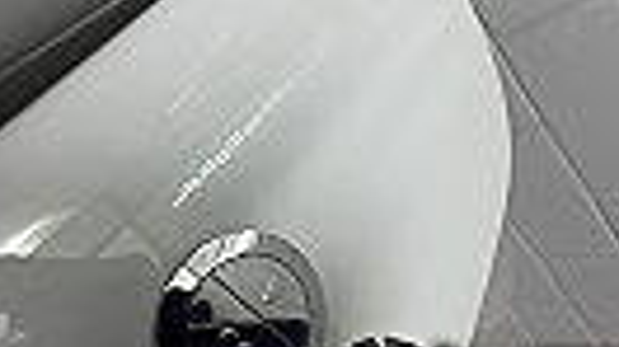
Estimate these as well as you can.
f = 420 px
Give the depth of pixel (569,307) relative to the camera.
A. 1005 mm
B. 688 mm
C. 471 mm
C

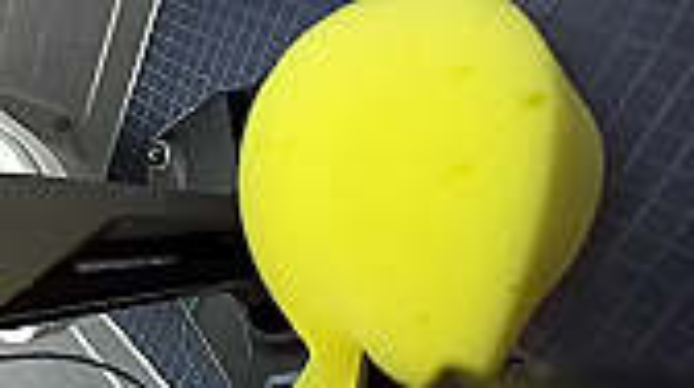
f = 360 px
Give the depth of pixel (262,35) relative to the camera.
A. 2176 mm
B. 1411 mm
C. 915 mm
C

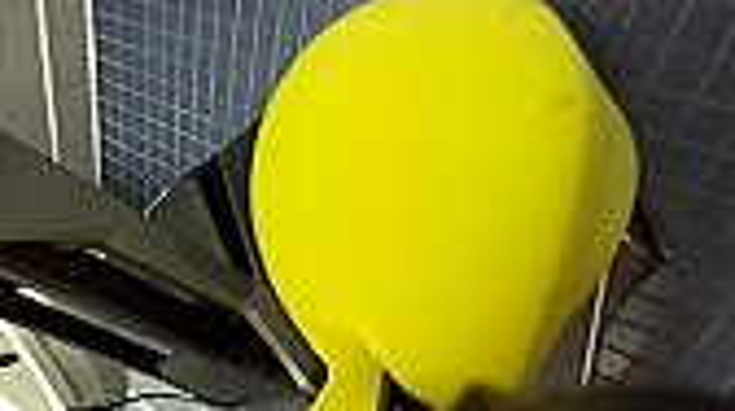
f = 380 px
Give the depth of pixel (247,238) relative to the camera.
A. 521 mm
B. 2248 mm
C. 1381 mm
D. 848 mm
A

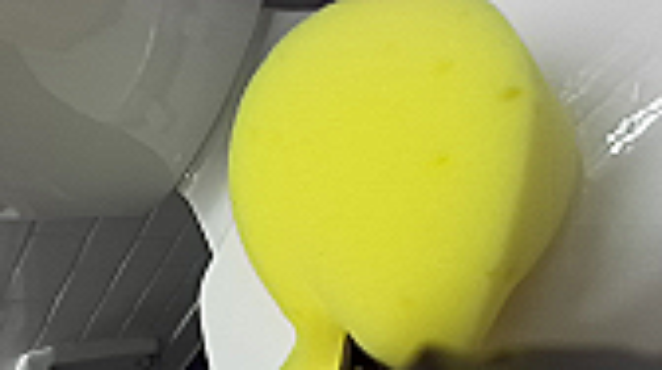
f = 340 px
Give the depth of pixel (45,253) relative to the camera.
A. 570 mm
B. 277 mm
A

